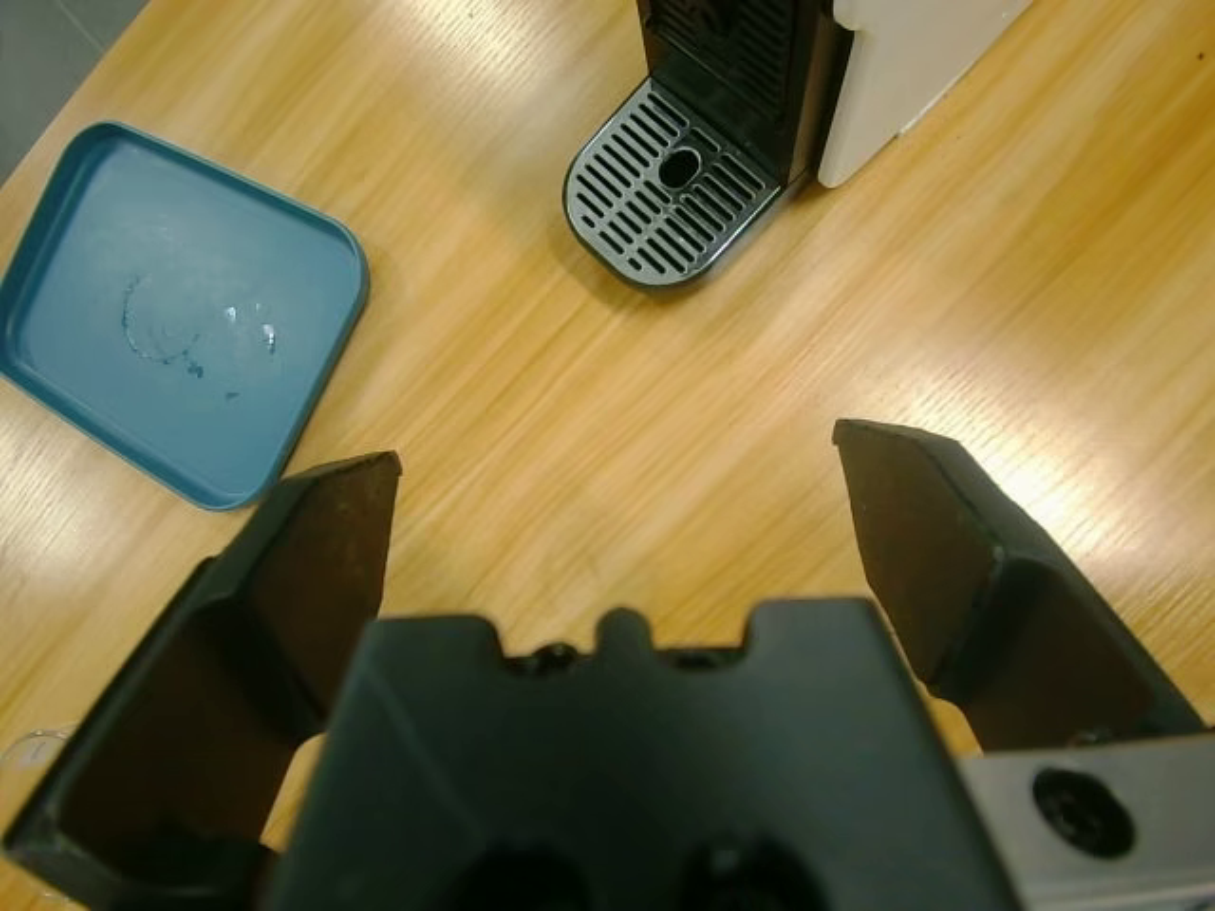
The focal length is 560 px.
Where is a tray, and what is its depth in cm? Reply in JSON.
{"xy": [181, 314], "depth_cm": 32.0}
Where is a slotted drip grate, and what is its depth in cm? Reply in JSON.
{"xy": [669, 190], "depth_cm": 25.3}
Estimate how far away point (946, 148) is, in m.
0.257
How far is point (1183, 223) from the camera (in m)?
0.238
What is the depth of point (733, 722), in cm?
4.7
